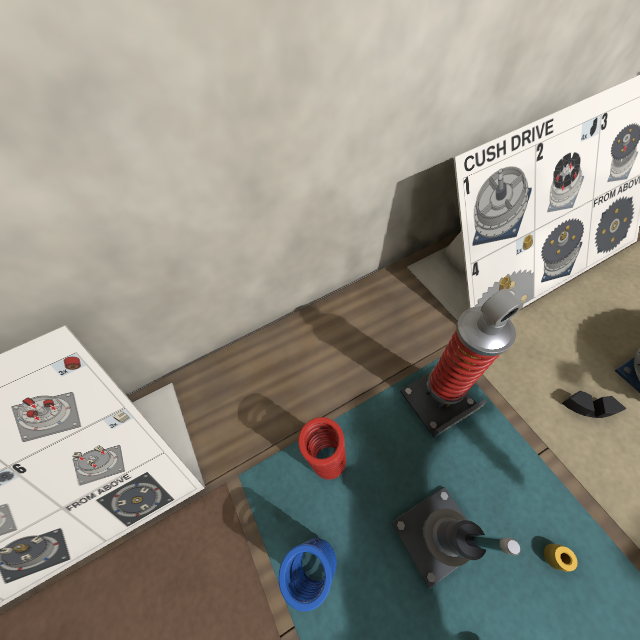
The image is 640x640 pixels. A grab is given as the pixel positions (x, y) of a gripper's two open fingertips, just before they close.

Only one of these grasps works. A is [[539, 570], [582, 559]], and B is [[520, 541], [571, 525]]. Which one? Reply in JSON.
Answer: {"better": "A", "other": "misses"}

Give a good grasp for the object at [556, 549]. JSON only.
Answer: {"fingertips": [[552, 534], [561, 581]]}

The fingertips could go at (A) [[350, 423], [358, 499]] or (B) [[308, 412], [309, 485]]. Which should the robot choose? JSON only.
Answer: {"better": "B", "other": "slips"}

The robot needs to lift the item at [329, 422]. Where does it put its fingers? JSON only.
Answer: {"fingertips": [[294, 458], [350, 433]]}

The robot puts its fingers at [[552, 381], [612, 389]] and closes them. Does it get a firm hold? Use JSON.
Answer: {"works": false, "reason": "misses"}

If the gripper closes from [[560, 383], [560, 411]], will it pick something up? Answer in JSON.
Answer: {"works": false, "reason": "slips"}

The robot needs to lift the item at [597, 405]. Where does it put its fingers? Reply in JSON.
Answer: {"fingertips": [[592, 394], [604, 423]]}

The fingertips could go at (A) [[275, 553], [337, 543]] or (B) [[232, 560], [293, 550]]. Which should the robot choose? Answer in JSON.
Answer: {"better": "A", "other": "finger_hits_object"}

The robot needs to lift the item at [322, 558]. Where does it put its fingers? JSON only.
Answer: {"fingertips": [[286, 541], [333, 606]]}

